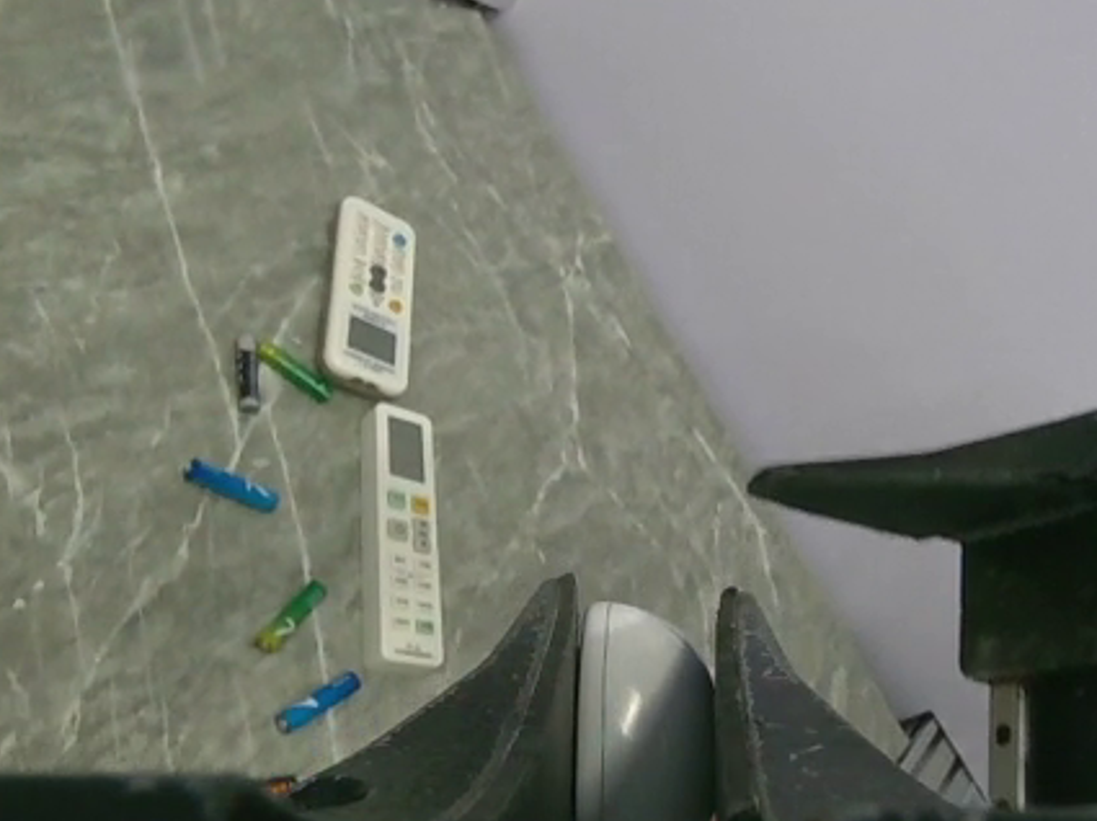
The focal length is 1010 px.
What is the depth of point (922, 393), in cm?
79.3
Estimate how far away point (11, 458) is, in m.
0.420
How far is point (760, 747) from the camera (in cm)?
8.8
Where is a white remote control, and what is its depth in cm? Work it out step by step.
Pixel: (398, 445)
Edge pixels: (366, 536), (435, 535)
Apparent span = sqrt((435 - 366)**2 + (536 - 535)**2) = 69 px
Physical span ~ 3.6 cm
Distance from the camera = focal length * physical span / apparent span = 1010 * 3.6 / 69 = 52.7 cm
